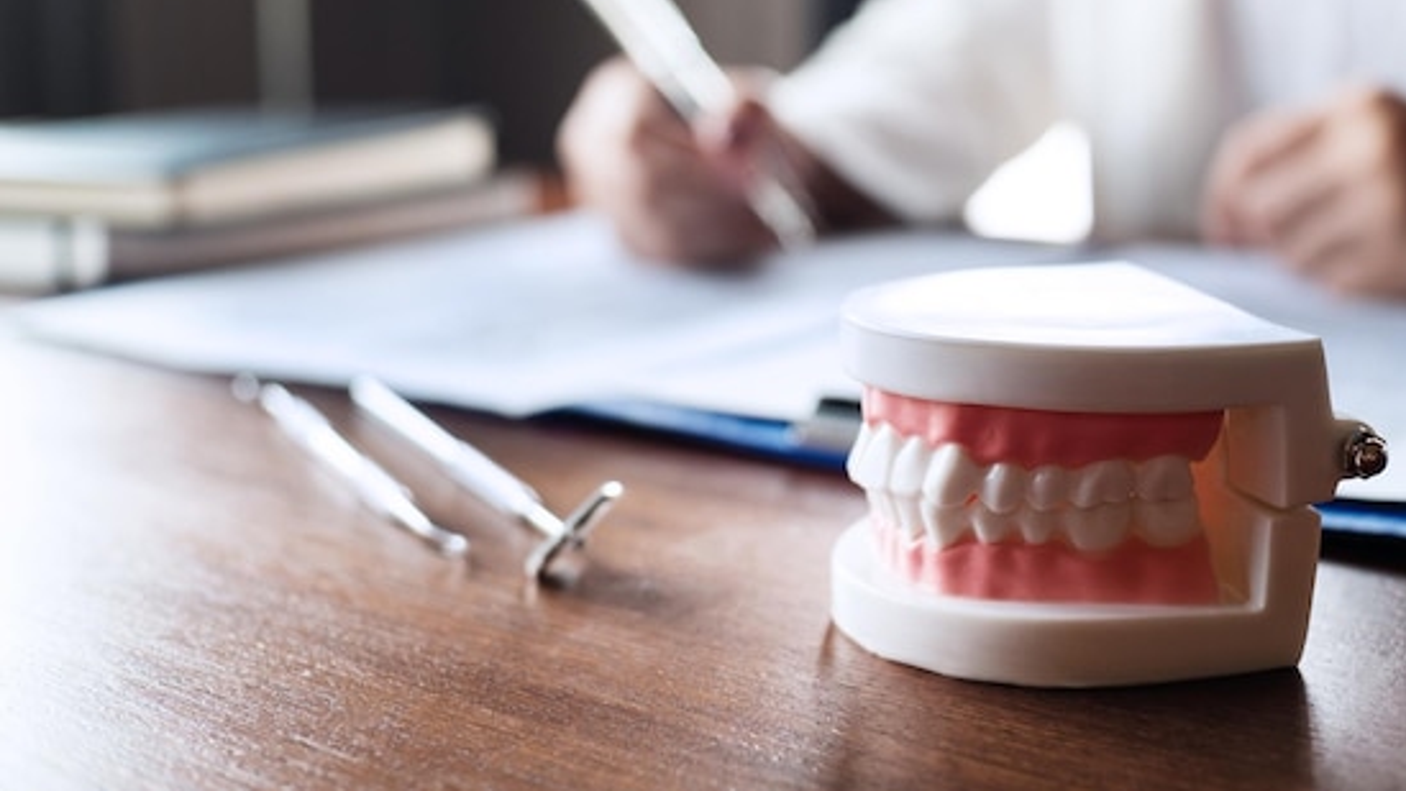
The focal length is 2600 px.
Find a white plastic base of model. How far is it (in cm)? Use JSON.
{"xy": [1092, 628], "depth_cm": 39.3}
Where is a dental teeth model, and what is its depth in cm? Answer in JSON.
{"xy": [1084, 479], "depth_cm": 39.2}
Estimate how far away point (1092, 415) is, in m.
0.390
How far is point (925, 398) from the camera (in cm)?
39.3
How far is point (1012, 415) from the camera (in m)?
0.391
